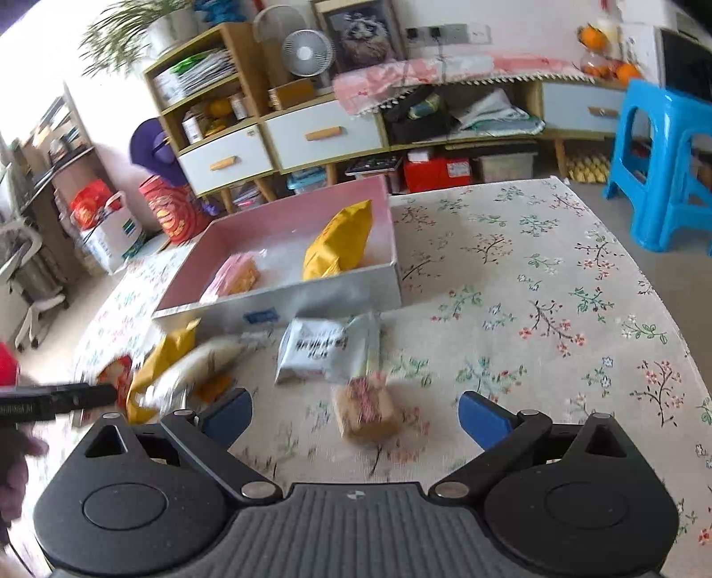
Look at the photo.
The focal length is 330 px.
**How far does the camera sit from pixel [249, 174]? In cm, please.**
108.3 cm

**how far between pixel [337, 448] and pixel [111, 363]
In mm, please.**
241 mm

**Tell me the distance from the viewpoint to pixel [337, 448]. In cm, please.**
20.1 cm

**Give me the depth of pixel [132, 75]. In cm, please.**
88.3 cm

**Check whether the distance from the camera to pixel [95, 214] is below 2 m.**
Yes

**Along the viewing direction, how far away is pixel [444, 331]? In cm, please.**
24.9 cm

